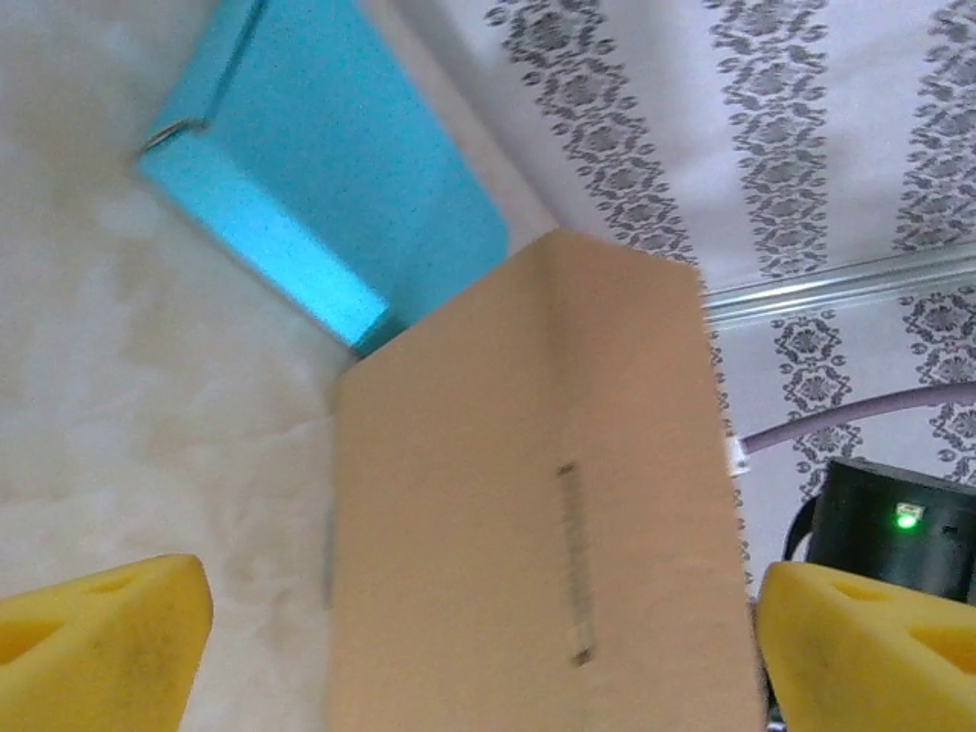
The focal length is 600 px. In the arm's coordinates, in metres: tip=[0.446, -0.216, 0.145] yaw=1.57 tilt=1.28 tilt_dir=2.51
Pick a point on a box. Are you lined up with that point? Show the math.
Box: at (537, 572)
Where the gripper would land if lowered straight down: (19, 602)
Error right in the picture ≈ 0.048 m
Error up in the picture ≈ 0.008 m
Picture right, in the arm's axes = (cos(yaw), sin(yaw)) = (cos(1.57), sin(1.57)) = (0.001, 1.000)
Picture up, in the arm's axes = (-sin(yaw), cos(yaw)) = (-1.000, 0.001)
Move = error right · picture right + error up · picture up = 0.048 · (0.001, 1.000) + 0.008 · (-1.000, 0.001) = (-0.008, 0.048) m
Target = tip + move = (0.446, -0.216) + (-0.008, 0.048) = (0.438, -0.168) m
Length of the move = √((-0.008)² + 0.048²) = 0.049 m
Lined up (within 0.02 m)? 0.049 ≥ 0.02, so no
